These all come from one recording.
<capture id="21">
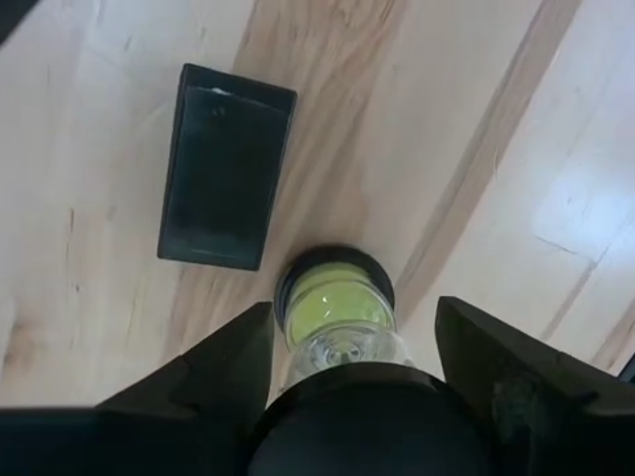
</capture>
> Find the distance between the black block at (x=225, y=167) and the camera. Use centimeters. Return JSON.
{"result_cm": 13.4}
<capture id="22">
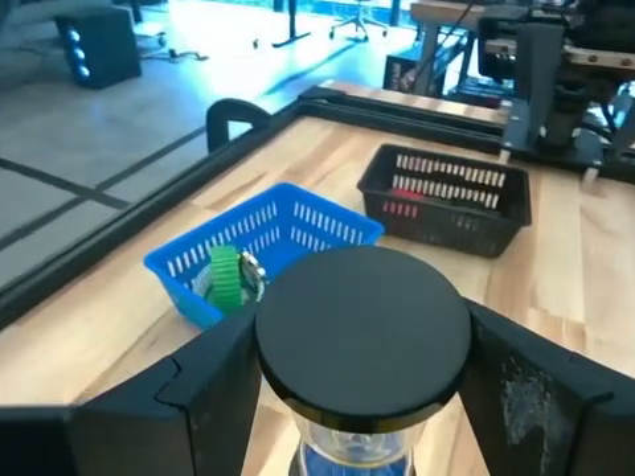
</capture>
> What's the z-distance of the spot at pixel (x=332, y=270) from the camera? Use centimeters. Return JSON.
{"result_cm": 10.1}
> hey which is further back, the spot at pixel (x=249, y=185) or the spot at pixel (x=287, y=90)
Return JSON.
{"result": "spot at pixel (x=287, y=90)"}
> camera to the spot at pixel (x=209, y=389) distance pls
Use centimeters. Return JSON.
{"result_cm": 6.5}
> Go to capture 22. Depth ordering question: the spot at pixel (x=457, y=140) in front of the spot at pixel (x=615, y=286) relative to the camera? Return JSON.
{"result": false}
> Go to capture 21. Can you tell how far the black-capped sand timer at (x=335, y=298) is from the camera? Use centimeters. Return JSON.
{"result_cm": 13.5}
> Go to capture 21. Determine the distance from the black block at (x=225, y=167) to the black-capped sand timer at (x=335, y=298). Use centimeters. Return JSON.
{"result_cm": 5.3}
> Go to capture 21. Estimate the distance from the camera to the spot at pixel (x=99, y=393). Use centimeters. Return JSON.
{"result_cm": 17.5}
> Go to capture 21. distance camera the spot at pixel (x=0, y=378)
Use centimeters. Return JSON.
{"result_cm": 16.5}
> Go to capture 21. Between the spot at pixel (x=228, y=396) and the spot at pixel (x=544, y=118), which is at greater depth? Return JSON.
{"result": "spot at pixel (x=544, y=118)"}
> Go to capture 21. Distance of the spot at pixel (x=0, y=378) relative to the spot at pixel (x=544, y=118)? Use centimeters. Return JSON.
{"result_cm": 23.3}
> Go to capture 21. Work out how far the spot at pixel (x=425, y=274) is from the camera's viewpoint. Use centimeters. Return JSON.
{"result_cm": 18.0}
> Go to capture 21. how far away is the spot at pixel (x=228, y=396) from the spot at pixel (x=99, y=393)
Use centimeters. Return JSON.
{"result_cm": 13.8}
